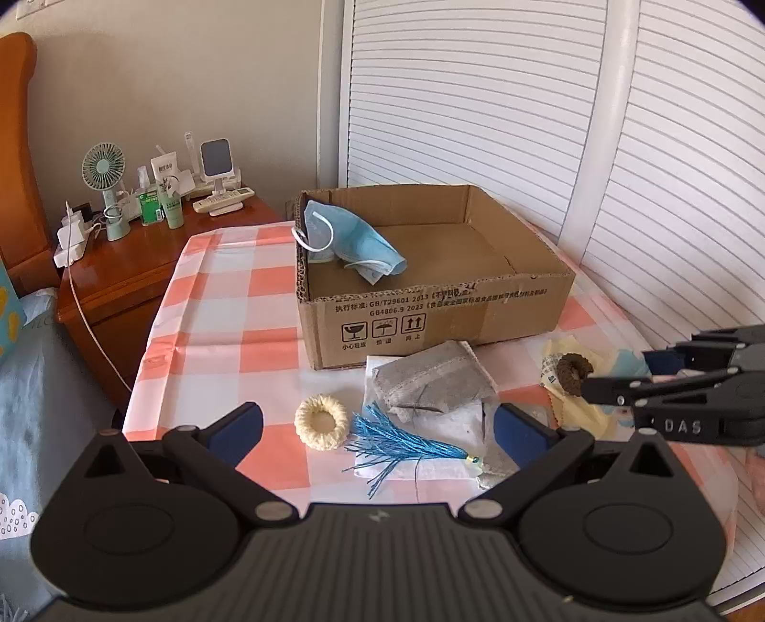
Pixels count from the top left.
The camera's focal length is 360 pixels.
1. If the robot pushed the cream scrunchie sideways toward the grey pouch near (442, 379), would it push to the left or right, as seen by the camera?
Right
2. After an up-down flip of the picture, where would the grey pouch sit relative to the cream scrunchie: right or left?
Right
